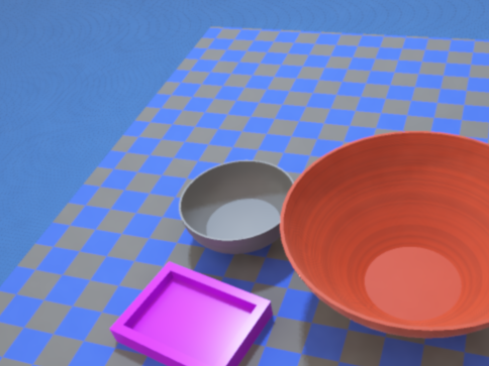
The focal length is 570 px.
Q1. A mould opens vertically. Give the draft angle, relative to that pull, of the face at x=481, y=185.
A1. 35°

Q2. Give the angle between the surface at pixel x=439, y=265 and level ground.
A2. 0°

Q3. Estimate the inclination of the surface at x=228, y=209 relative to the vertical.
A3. 89°

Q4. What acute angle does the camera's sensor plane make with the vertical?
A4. 40°

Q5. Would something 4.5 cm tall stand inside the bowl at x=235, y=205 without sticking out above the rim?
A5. no

